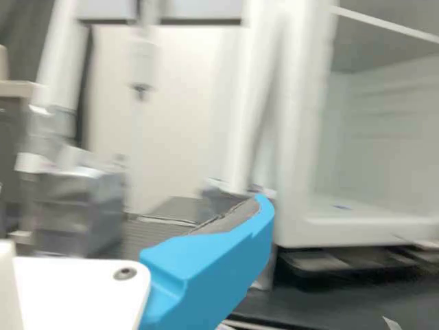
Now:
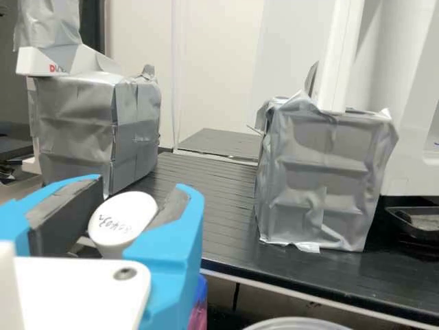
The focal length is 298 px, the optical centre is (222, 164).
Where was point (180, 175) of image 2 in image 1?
[141, 239]
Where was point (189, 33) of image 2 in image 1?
[157, 113]
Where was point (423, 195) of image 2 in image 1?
[313, 245]
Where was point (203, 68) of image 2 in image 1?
[169, 141]
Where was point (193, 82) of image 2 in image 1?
[160, 153]
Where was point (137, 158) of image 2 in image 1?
[106, 228]
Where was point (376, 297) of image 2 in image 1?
[267, 317]
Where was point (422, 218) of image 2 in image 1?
[311, 262]
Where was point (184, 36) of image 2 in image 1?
[152, 115]
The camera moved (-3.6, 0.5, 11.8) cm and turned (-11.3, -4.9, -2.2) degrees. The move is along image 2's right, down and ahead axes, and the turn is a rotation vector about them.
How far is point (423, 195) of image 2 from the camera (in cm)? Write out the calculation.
Match in image 1: (313, 245)
Lens distortion: small
With the camera's turn undone = (313, 245) rotated by (11.3, 4.9, 2.2) degrees = (336, 190)
Disparity in x = 336 − 423 = -87 px
Pixels from centre = 336 − 222 = 114 px
Depth = (focal length × move right − pixels from centre × move ahead) ÷ disparity = (298 × (-3.6) − 114 × 11.8) ÷ (-87) = (-1072.8 − 1345.2) ÷ (-87) = -2418 ÷ (-87) = 27.8 cm
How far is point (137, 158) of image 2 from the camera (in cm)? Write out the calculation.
Match in image 1: (106, 228)
Lens distortion: small
With the camera's turn undone = (106, 228) rotated by (11.3, 4.9, 2.2) degrees = (135, 164)
Disparity in y = 164 − 158 = 6 px, too small to triangulate
Depth by eye ≈ 33.6 cm
